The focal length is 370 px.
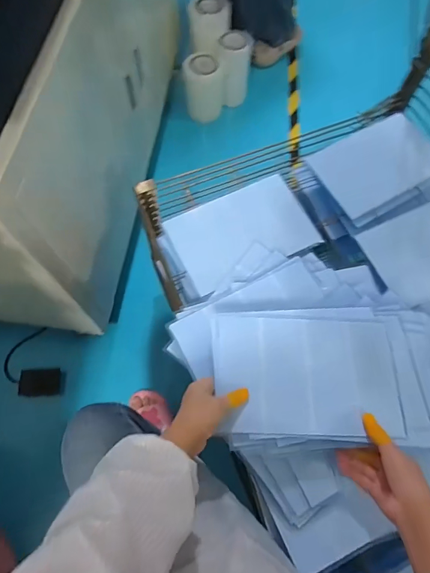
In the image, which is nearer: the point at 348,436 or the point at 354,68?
the point at 348,436

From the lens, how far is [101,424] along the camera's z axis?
530 millimetres

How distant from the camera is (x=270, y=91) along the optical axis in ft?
5.018

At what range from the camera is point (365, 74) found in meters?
1.369

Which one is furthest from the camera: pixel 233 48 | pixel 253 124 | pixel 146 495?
pixel 253 124

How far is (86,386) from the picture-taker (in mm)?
1068

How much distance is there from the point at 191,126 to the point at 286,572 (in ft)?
4.622

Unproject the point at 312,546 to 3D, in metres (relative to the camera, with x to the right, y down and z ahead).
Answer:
(0.139, 0.370, 0.530)

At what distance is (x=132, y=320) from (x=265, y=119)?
0.980 metres

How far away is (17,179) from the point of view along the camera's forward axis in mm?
519

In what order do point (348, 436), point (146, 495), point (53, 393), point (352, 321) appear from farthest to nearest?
point (53, 393), point (352, 321), point (348, 436), point (146, 495)

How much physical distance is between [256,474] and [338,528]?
0.139 metres

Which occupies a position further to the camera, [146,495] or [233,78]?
[233,78]

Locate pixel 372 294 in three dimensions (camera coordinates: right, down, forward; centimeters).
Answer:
(27.4, 1.3, 64.9)

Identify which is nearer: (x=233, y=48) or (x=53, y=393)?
(x=53, y=393)

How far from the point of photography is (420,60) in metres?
0.807

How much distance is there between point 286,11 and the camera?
159.0 centimetres

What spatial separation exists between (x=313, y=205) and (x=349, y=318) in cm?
31.9

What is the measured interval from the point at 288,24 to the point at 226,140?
0.650 meters

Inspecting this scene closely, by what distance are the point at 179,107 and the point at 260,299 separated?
3.669ft

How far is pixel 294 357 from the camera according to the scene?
56.0 centimetres

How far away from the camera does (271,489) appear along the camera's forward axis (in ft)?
1.789

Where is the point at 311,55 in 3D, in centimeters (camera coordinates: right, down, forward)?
(40.3, -95.9, 154.8)
